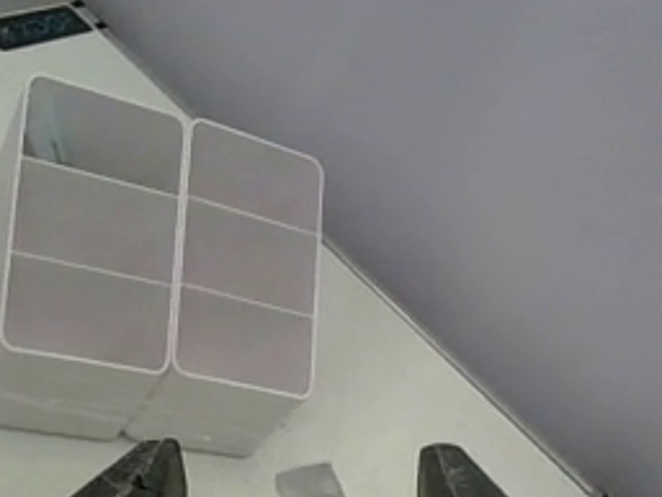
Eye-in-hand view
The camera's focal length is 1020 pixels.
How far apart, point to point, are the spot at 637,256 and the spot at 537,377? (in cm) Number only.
14.0

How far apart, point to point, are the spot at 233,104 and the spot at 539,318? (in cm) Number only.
32.8

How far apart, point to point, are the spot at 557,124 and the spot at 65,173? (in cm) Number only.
39.1

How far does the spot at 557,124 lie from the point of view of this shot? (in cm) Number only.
78.3

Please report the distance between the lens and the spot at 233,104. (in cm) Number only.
91.4

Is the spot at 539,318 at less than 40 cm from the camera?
no

